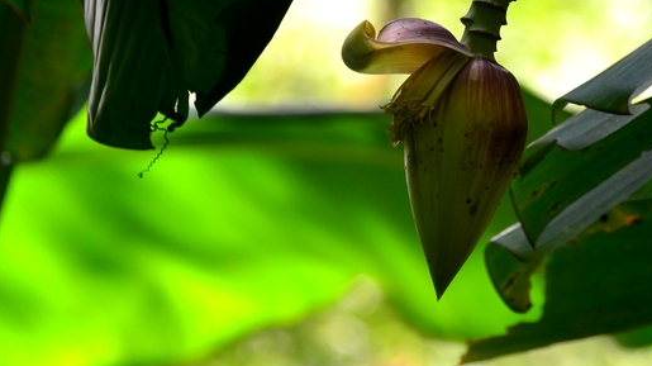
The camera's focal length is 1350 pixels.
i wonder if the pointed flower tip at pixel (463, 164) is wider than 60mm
yes
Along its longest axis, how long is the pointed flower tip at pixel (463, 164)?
175mm, roughly.
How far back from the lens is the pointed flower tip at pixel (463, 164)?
It's roughly 969mm from the lens.
